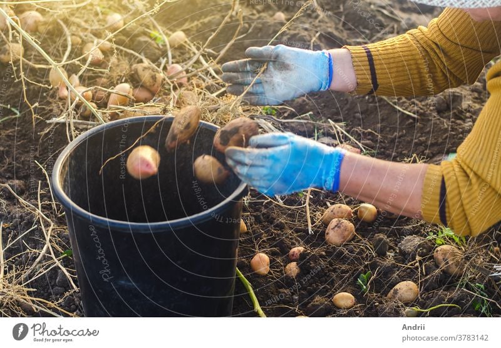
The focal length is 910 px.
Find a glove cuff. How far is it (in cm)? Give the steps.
Pixel: (334, 171)
Endpoints: (330, 190), (339, 148)
Apparent span = √((339 − 330)² + (190 − 148)²) = 43 px
Physical span ≈ 6.7 cm
Depth = focal length × physical span ÷ apparent span = 910 × 6.7 ÷ 43 = 141.8 cm
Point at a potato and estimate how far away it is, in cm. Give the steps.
Pixel: (235, 133)
Endpoints: (214, 144), (257, 122)
Apparent span = √((257 − 214)² + (144 − 122)²) = 48 px
Physical span ≈ 7.6 cm
Depth = focal length × physical span ÷ apparent span = 910 × 7.6 ÷ 48 = 144.1 cm
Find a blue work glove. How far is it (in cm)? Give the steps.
Pixel: (286, 164)
Endpoints: (226, 160), (340, 168)
Apparent span = √((340 − 226)² + (168 − 160)²) = 114 px
Physical span ≈ 17.9 cm
Depth = focal length × physical span ÷ apparent span = 910 × 17.9 ÷ 114 = 142.9 cm
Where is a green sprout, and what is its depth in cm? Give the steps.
Pixel: (446, 237)
Endpoints: (428, 235), (465, 240)
Apparent span = √((465 − 428)² + (240 − 235)²) = 37 px
Physical span ≈ 6.9 cm
Depth = focal length × physical span ÷ apparent span = 910 × 6.9 ÷ 37 = 169.7 cm
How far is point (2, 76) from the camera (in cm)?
201.3
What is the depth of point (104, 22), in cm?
212.5
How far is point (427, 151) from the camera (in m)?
1.90
